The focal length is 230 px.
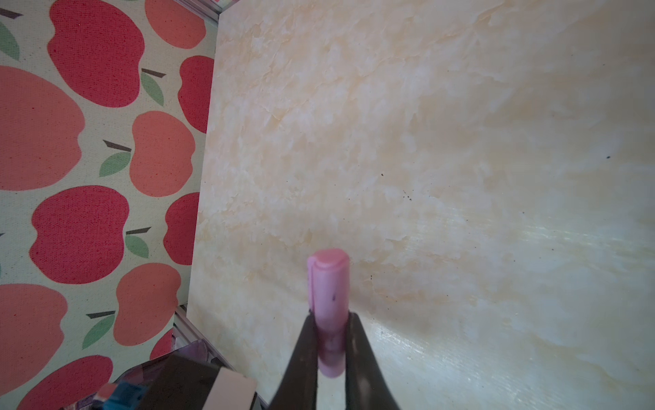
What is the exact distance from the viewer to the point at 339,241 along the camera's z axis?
0.313 meters

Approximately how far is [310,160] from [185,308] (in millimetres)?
553

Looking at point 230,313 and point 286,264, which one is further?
point 230,313

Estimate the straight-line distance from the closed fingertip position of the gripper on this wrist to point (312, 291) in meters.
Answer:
0.023

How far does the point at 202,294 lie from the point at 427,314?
499 mm

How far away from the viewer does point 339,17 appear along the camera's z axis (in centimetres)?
33.5

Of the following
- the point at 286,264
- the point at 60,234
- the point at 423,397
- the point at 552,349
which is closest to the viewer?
the point at 552,349

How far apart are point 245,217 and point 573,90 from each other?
46.3cm

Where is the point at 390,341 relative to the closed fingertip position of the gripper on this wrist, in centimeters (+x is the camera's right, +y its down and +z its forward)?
(7.0, 10.7, 16.8)

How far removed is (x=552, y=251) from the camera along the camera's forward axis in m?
0.187

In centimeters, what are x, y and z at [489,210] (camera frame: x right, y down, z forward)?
(14.8, 1.4, 21.4)

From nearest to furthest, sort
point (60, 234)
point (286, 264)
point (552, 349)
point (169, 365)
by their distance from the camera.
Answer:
point (169, 365)
point (552, 349)
point (286, 264)
point (60, 234)

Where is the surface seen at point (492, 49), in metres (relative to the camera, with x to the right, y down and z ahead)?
(0.155, -0.130, 0.220)

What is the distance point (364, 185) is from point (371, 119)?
0.080 m

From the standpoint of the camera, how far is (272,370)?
1.237ft

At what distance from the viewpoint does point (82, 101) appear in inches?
17.35

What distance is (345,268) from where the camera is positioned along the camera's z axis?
81 millimetres

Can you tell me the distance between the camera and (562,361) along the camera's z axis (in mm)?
181

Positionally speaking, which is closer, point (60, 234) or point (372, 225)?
point (372, 225)

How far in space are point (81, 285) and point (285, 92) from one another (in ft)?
1.800

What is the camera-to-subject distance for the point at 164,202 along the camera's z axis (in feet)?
1.845

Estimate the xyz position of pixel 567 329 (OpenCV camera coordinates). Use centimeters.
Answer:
(18.6, 9.9, 18.0)

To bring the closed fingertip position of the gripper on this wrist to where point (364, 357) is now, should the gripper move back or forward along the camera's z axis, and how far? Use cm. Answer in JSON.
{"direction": "back", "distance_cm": 2.6}

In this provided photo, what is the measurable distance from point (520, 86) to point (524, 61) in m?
0.021

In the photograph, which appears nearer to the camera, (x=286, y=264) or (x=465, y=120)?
(x=465, y=120)

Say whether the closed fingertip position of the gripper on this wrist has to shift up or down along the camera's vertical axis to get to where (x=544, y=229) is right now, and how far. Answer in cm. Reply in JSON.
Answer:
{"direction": "up", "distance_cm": 2.3}

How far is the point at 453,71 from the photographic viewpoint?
0.240 meters
